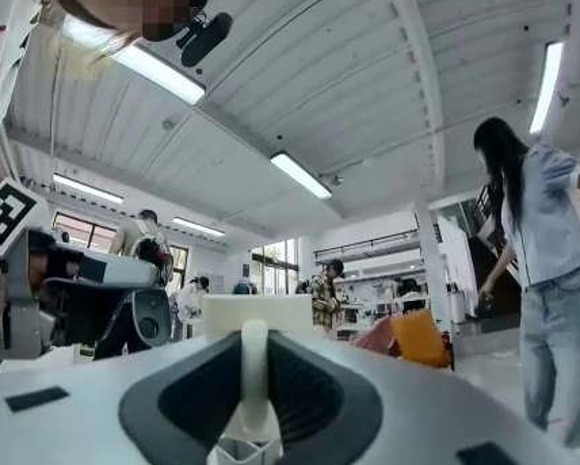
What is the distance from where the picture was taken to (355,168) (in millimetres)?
3112

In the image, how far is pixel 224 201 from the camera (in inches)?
149.73

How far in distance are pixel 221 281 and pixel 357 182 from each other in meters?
4.51

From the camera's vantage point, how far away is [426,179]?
3408 mm

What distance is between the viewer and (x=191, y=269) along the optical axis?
522.4cm

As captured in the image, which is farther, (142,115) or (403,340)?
(142,115)

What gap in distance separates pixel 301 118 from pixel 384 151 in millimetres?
1293

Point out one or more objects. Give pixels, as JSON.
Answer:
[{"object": "white handle", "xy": [255, 389]}]

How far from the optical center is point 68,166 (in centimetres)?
210.6

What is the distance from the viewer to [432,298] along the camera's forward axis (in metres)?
2.76

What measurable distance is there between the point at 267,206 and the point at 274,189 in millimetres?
660

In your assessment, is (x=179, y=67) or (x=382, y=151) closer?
(x=179, y=67)

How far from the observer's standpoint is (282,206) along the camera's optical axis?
162.25 inches

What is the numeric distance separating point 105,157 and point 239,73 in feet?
7.95

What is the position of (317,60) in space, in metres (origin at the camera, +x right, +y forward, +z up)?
(0.308, 1.540, 1.536)

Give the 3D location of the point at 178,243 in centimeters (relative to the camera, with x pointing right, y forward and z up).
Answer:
(-304.0, 504.5, -30.6)

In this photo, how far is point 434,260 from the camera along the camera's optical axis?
9.812ft

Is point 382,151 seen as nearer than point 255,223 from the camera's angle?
Yes
